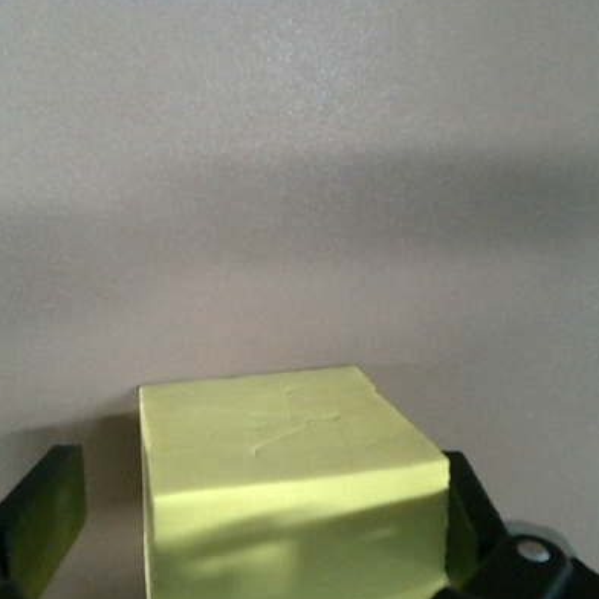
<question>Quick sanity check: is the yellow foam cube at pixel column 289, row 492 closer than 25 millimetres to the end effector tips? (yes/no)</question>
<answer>No.</answer>
